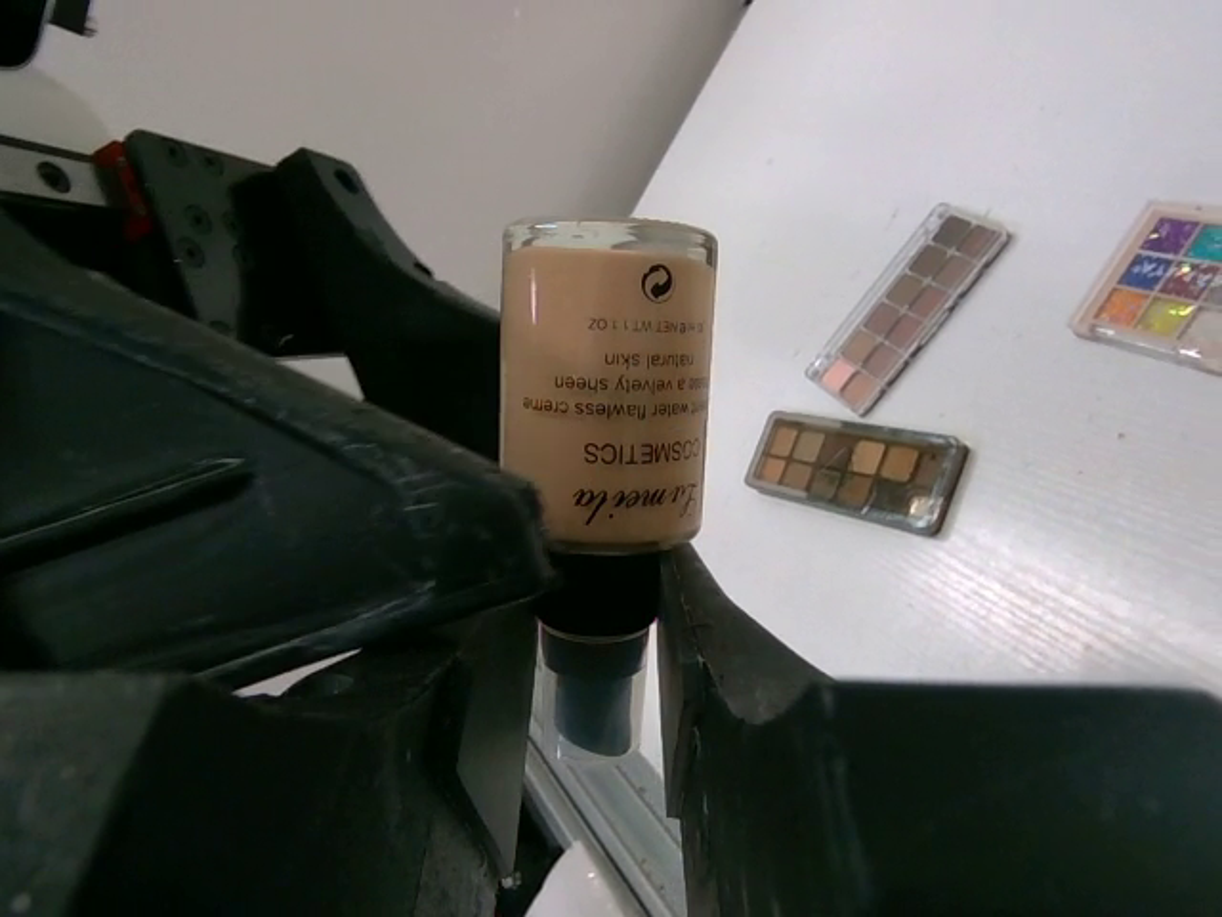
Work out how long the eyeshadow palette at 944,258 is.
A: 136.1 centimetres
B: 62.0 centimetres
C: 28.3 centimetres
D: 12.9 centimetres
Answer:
D
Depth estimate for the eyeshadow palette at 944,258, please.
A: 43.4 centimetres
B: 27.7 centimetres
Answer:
A
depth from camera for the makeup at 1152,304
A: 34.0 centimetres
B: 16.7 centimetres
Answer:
A
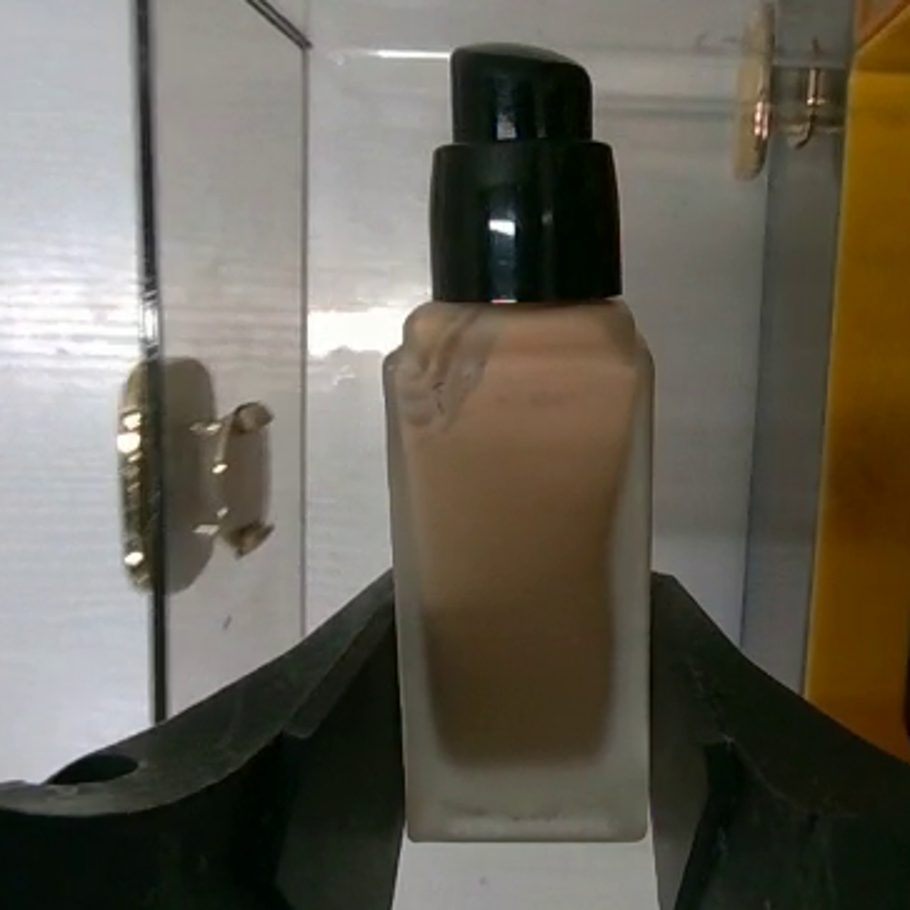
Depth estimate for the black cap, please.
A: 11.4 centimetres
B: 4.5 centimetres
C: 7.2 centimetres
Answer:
A
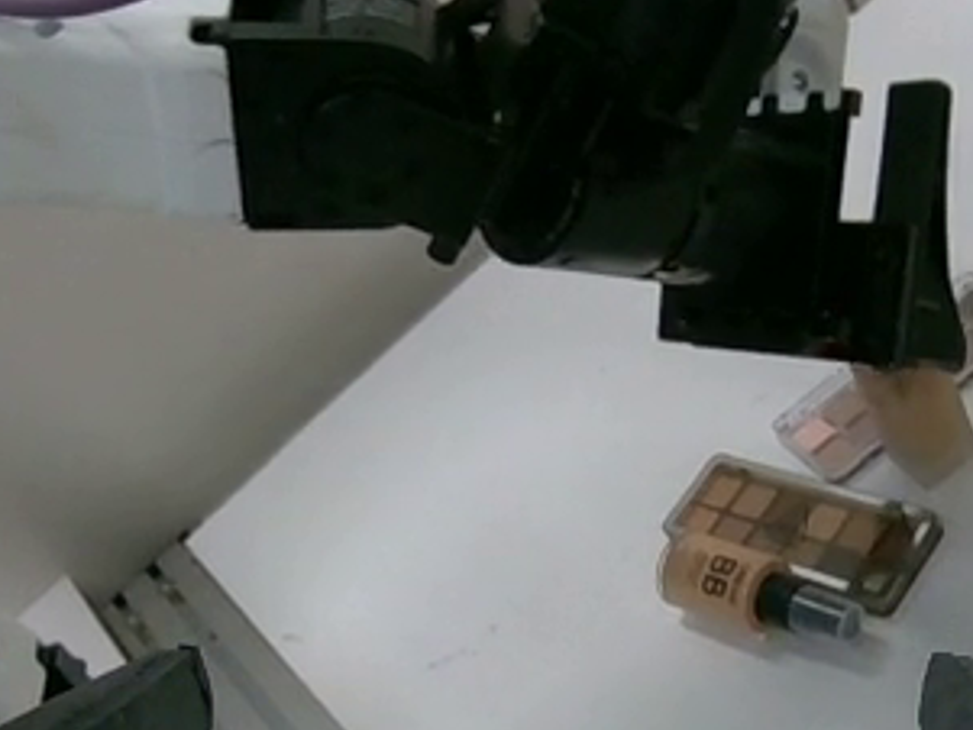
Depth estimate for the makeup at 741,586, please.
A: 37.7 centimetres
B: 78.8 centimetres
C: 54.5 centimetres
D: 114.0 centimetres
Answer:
C
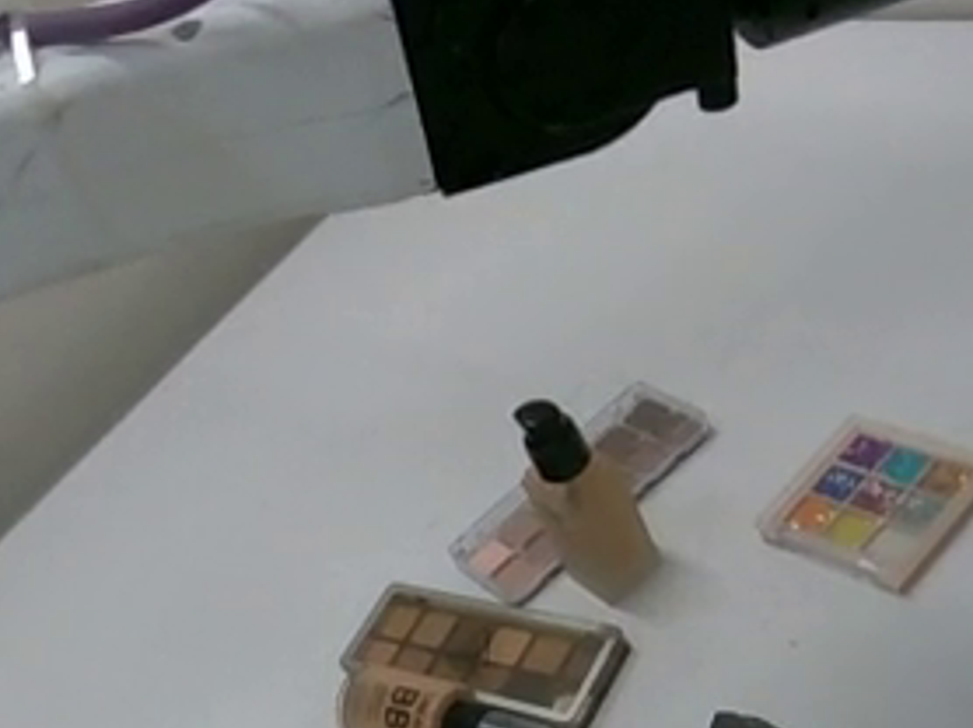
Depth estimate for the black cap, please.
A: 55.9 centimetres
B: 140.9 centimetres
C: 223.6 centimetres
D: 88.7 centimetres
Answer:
A
